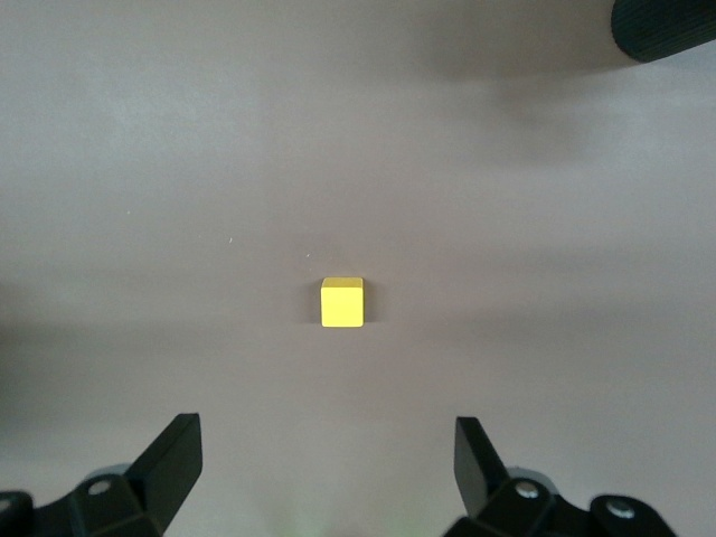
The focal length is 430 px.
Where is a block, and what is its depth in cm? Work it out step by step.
Pixel: (344, 302)
Edges: (320, 302), (364, 302)
Size in pixels = 364 - 320 = 44 px
Real size ~ 5.1 cm
Depth = focal length * real size / size in pixels = 430 * 5.1 / 44 = 49.8 cm
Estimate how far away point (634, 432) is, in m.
0.61
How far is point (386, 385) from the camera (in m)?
0.59
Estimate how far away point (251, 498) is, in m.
0.64
